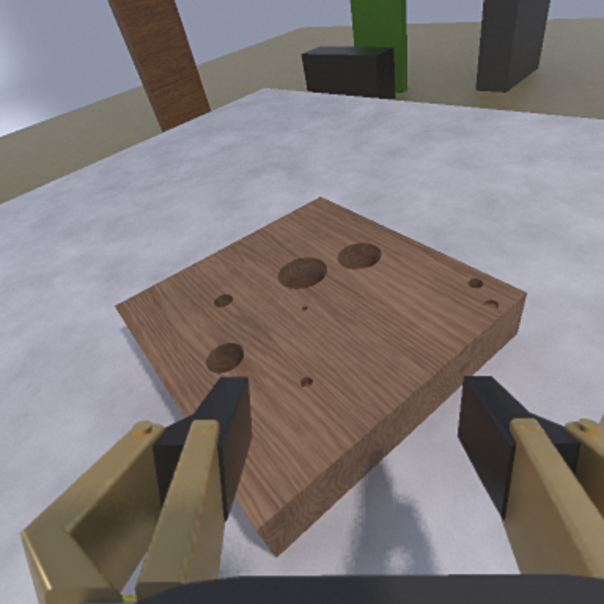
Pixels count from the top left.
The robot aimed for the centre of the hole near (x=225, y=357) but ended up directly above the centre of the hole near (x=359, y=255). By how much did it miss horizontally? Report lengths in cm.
approx. 12.5 centimeters
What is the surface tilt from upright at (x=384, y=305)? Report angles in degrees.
approx. 90°
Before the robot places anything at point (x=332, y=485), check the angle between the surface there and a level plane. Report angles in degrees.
approx. 90°
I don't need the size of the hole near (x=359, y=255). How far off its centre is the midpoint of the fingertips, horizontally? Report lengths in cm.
approx. 17.4 centimeters
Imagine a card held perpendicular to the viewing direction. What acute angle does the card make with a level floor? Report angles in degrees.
approx. 49°
